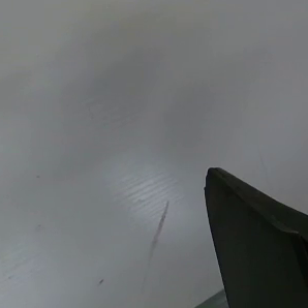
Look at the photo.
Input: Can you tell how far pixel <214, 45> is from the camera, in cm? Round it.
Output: 30
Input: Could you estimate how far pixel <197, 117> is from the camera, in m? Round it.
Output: 0.30
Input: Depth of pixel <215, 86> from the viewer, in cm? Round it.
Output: 30
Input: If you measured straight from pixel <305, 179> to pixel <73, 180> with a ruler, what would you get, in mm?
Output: 189
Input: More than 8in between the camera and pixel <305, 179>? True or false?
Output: True
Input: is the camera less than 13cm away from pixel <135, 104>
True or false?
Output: False
